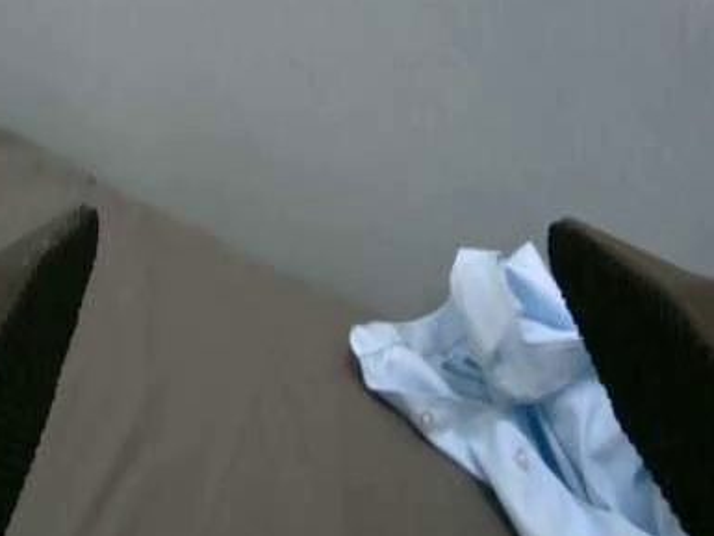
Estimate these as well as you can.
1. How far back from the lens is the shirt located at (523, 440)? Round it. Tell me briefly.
The distance between the lens and the shirt located at (523, 440) is 44 cm.
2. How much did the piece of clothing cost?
The photo can't show what it cost, so I can't tell.
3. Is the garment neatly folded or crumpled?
Crumpled
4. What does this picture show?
A light blue buttoned shirt lies on a brownish-grey surface beside a plain grey wall, with two dark gripper fingers at the sides.
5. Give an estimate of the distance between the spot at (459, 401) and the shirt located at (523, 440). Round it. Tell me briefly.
Straight-line distance, the spot at (459, 401) to the shirt located at (523, 440): 5 cm.
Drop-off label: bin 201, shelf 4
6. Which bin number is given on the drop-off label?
The label gives bin 201.
